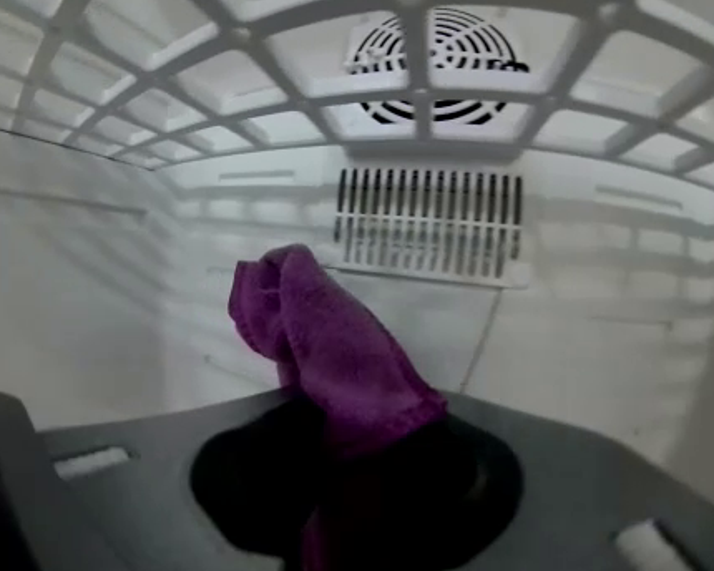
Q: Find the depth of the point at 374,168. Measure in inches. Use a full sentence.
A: The distance between the lens and the point at 374,168 is 4.3 inches.
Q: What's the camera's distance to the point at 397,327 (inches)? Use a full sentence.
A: The image puts the point at 397,327 at a depth of 4.5 inches.
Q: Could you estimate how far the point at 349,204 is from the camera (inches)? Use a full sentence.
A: Measured from the camera, the point at 349,204 is 4.5 inches away.
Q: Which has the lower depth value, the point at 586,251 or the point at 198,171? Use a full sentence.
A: For the point at 586,251 versus the point at 198,171, closer to the camera is the point at 586,251.
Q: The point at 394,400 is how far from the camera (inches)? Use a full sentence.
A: From the lens, the point at 394,400 is about 3.2 inches away.
